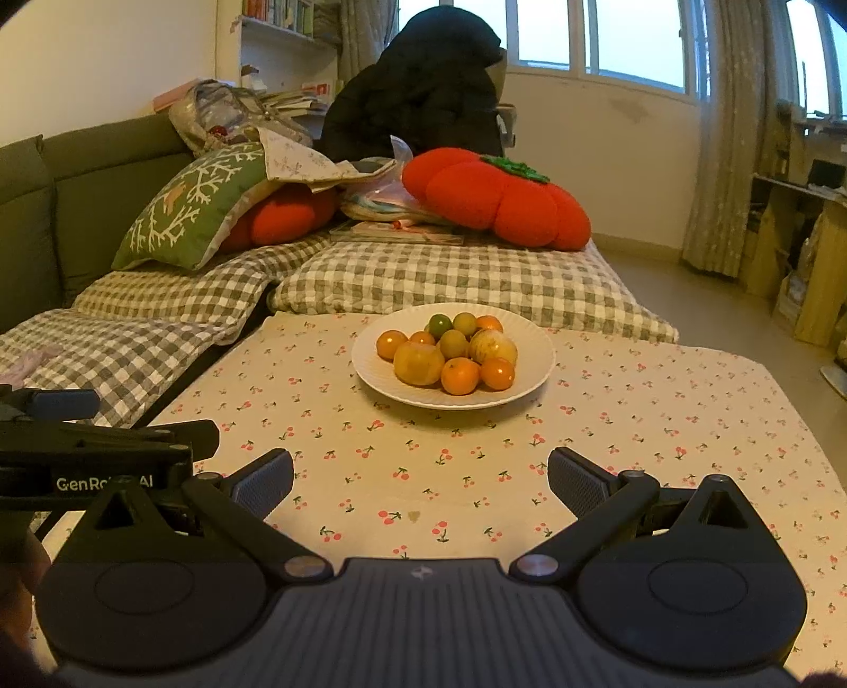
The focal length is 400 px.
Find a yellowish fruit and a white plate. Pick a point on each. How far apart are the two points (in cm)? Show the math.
Yellowish fruit: at (419, 364), depth: about 37.5 cm
White plate: at (536, 354), depth: about 40.6 cm
Difference across the image: about 12.5 cm
Depth difference = 40.6 - 37.5 = 3.1 cm
Distance = sqrt(difference across the image^2 + depth difference^2) = sqrt(12.5^2 + 3.1^2) = 12.9 cm
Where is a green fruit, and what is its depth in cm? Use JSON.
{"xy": [439, 323], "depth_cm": 42.5}
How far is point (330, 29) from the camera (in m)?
1.646
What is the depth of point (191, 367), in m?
0.457
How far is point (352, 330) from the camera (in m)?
0.526
